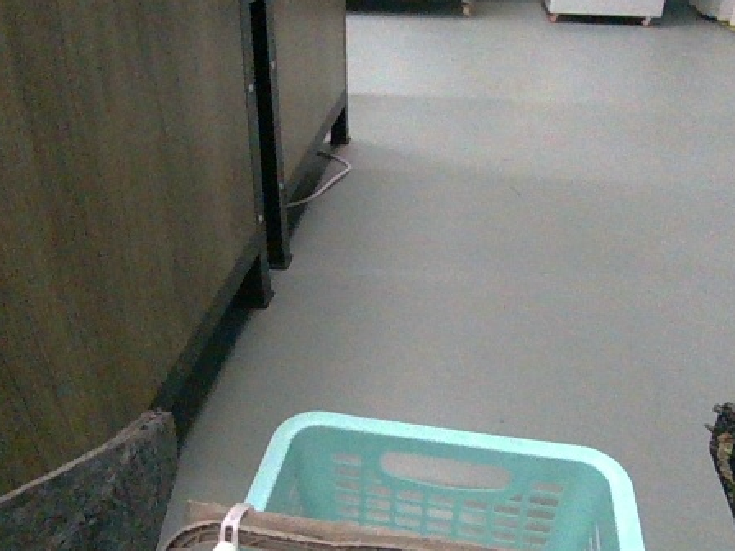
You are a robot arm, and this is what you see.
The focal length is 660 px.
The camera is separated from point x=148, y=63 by 63.3 cm.
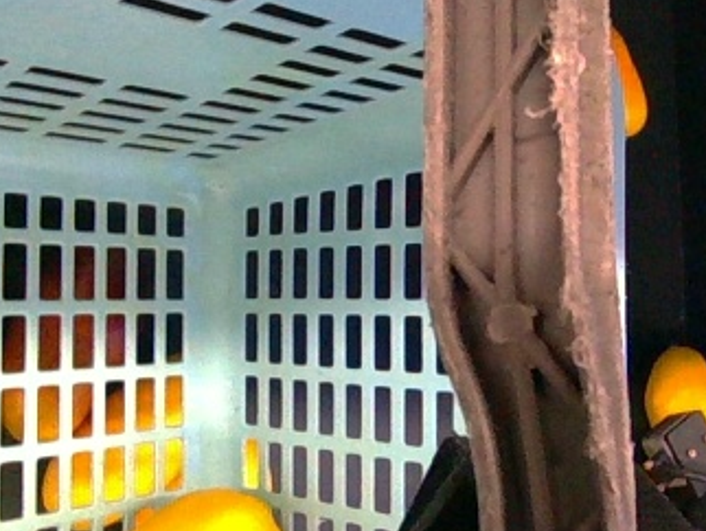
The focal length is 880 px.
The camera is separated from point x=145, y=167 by 37.3 cm.
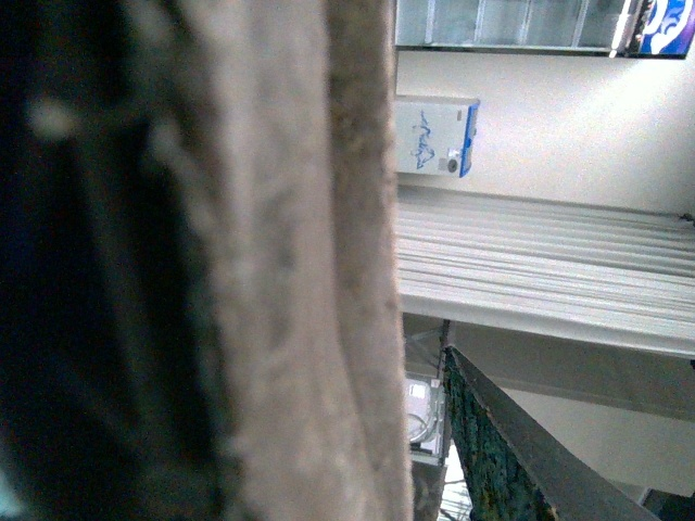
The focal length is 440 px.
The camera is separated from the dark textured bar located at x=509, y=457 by 7.0 cm.
